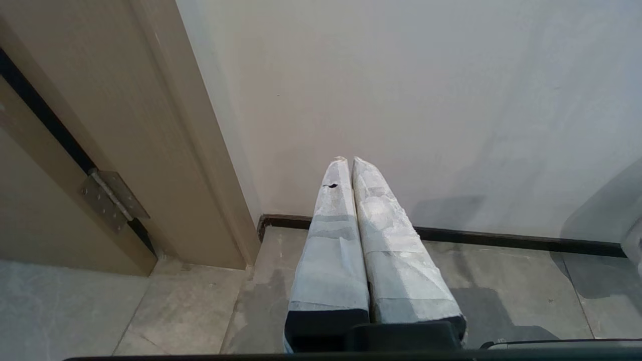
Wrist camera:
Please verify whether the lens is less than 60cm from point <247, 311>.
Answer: no
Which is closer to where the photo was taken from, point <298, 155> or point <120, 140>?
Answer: point <120, 140>
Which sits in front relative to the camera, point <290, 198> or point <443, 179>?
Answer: point <443, 179>
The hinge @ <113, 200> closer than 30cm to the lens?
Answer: no
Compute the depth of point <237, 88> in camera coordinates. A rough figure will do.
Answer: approx. 65cm
